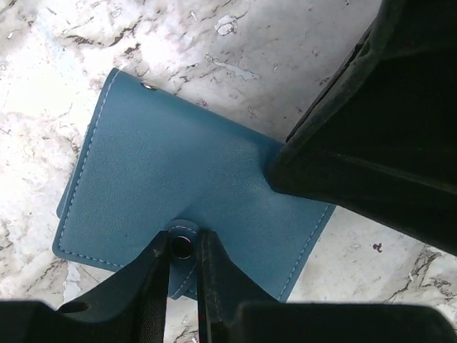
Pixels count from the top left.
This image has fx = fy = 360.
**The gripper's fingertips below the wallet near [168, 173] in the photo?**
Yes

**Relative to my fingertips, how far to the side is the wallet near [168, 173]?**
Left by 0.6 centimeters

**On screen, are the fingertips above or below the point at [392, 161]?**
Below

